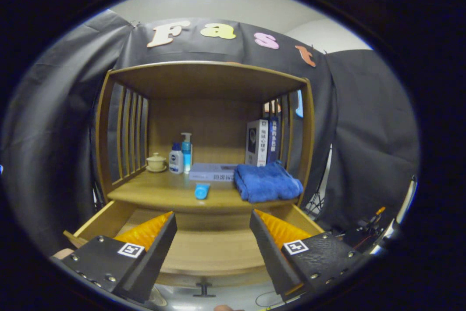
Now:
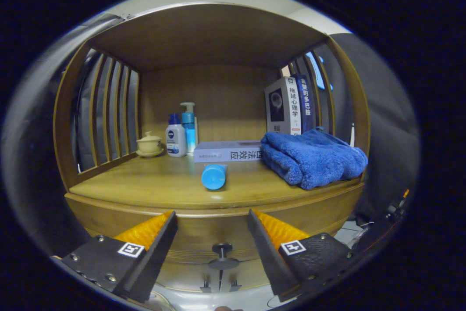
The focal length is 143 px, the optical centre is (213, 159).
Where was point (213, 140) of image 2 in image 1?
[203, 162]
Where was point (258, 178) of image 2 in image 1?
[227, 194]
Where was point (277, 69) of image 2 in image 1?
[261, 104]
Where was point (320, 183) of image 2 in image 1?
[258, 200]
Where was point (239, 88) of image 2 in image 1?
[227, 122]
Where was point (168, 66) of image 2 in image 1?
[173, 98]
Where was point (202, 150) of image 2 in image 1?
[195, 172]
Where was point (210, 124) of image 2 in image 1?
[202, 150]
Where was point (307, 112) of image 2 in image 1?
[273, 149]
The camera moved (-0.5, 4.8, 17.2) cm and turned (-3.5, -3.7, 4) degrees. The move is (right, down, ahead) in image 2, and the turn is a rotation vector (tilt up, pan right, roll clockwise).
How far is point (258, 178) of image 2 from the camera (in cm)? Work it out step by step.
Same point in image 1: (227, 194)
Lens distortion: too large to triangulate
Depth by eye ≈ 22.1 cm
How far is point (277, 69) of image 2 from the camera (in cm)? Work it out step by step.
Same point in image 1: (261, 104)
Lens distortion: too large to triangulate
Depth by eye ≈ 41.4 cm
